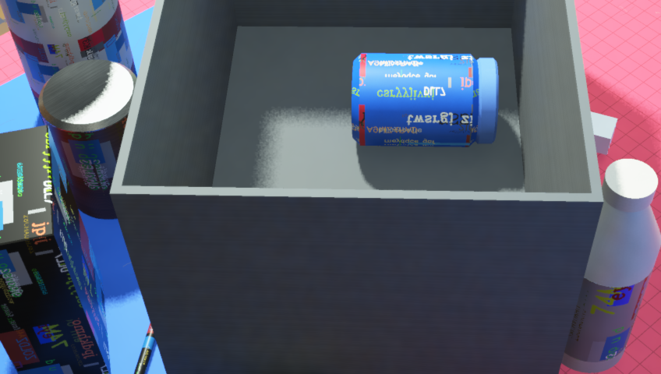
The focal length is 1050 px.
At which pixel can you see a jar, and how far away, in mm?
(424, 100), 809 mm

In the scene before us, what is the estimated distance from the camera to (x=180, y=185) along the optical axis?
719 mm

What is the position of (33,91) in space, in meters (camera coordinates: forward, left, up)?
(0.861, 0.243, 0.078)

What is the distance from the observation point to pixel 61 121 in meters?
0.749

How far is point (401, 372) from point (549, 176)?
0.534ft

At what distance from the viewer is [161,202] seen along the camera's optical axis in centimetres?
56.5

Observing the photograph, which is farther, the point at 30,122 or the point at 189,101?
the point at 30,122

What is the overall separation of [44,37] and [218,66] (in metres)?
0.144

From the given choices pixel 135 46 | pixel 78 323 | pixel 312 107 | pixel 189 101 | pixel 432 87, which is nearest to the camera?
pixel 78 323

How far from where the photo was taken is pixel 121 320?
77.0 centimetres

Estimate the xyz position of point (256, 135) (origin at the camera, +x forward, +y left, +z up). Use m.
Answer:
(0.878, 0.062, 0.043)

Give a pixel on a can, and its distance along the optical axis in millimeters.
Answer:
(89, 127), 747 millimeters

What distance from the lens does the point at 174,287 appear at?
628 mm

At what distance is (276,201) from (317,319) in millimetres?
117

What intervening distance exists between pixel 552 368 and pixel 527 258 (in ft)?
0.410

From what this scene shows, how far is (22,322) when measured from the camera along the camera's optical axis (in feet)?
2.186

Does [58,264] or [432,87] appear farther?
[432,87]

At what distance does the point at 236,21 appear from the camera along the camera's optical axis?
0.959 meters

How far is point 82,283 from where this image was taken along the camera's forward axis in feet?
2.246
